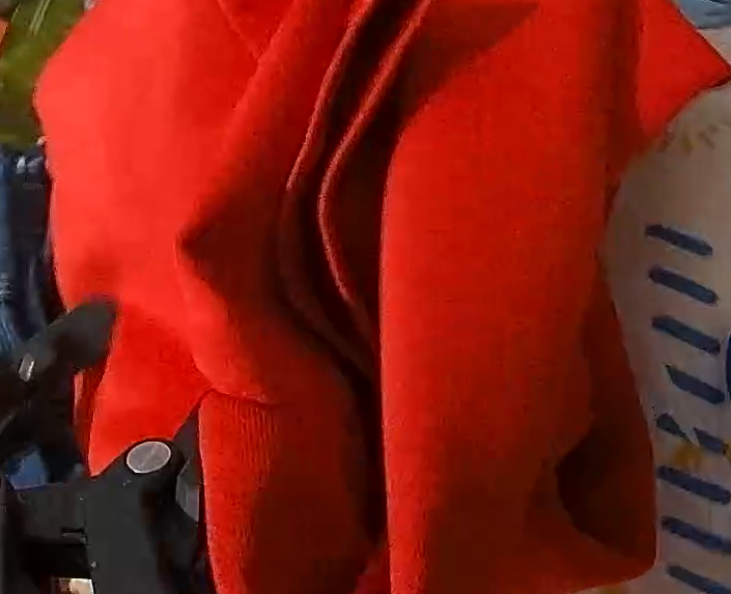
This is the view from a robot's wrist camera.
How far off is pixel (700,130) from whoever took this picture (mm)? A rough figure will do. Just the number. 120
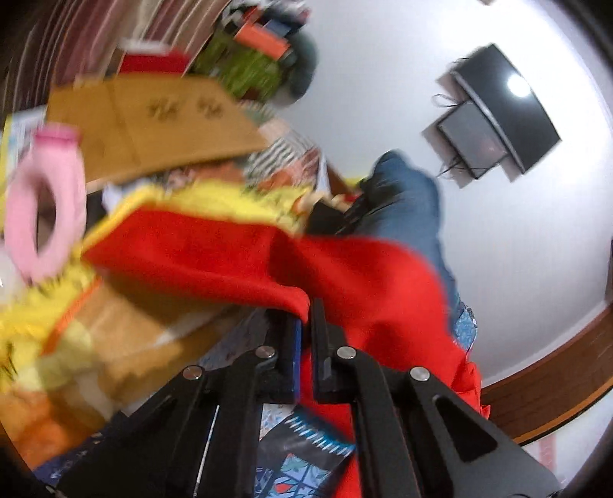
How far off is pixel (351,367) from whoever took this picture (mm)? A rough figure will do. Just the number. 70
